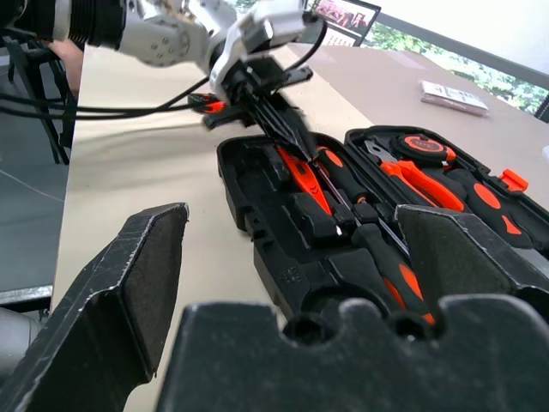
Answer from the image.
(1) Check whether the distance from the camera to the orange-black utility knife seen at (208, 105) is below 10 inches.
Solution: No.
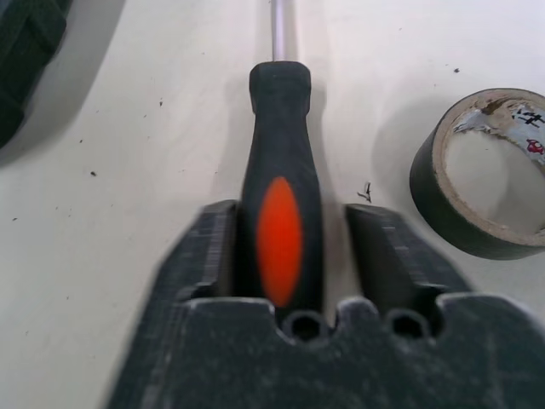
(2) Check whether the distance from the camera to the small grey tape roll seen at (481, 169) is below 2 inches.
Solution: No.
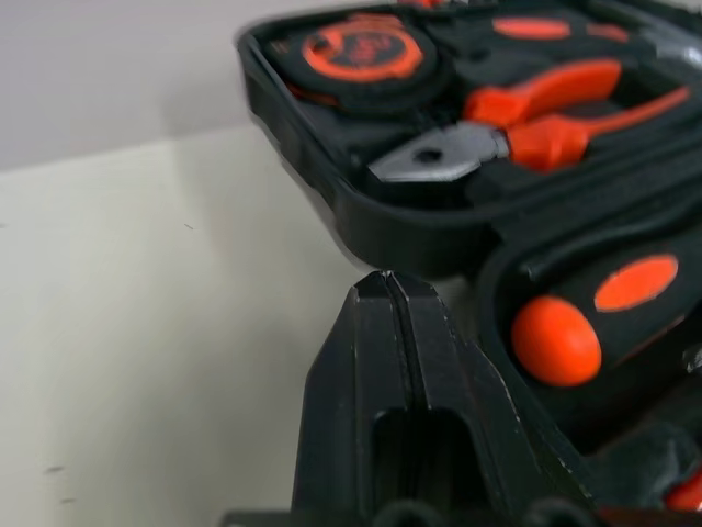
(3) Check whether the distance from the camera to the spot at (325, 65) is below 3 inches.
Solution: No.
